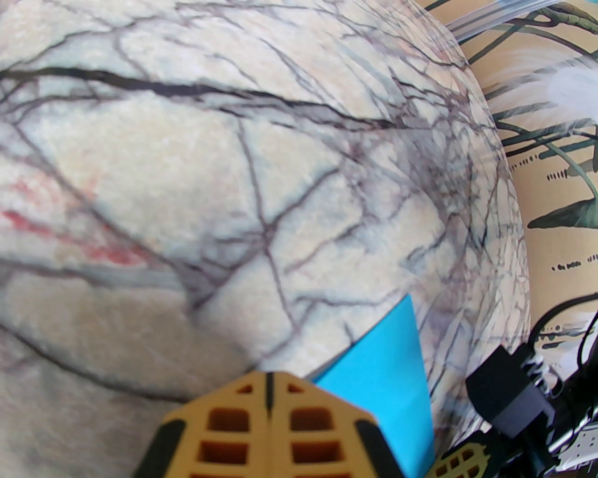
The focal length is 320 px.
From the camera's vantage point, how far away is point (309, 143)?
127 mm

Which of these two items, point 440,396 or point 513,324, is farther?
point 513,324

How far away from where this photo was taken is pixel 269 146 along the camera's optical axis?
0.375 feet

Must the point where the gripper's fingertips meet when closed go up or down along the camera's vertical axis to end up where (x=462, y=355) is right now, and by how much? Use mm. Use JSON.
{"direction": "down", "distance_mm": 52}

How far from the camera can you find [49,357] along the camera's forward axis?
6.1 centimetres

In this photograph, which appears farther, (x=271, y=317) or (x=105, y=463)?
(x=271, y=317)

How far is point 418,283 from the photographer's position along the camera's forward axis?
0.159 meters

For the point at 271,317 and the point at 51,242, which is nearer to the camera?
the point at 51,242

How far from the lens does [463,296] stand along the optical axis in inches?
7.82

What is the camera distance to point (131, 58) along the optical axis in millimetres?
87

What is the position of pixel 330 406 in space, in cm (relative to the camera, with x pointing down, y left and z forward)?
(4.4, -1.5, 6.7)

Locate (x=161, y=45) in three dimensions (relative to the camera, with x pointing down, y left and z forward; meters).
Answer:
(-0.069, 0.040, 0.094)

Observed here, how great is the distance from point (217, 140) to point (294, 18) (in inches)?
3.93

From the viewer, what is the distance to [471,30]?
16.79 inches

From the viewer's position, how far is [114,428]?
6.6 centimetres

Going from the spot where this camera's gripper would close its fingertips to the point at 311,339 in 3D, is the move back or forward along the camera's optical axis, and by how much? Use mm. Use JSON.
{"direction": "forward", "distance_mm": 19}

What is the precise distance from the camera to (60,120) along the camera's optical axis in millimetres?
72

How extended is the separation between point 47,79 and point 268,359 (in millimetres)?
120

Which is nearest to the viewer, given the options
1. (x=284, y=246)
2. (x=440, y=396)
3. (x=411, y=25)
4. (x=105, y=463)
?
(x=105, y=463)

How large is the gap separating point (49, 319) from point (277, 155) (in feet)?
0.313

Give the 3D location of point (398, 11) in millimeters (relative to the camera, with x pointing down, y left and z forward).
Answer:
(-246, -144, 258)

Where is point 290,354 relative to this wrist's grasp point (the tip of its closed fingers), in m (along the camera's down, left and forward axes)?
(-0.002, -0.012, 0.012)

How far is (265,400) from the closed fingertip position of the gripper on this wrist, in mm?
21

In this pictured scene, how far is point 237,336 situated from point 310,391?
0.101 feet

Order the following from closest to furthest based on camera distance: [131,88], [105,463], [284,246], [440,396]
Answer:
1. [105,463]
2. [131,88]
3. [284,246]
4. [440,396]

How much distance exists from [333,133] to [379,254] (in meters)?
0.061

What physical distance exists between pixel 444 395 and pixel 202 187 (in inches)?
8.20
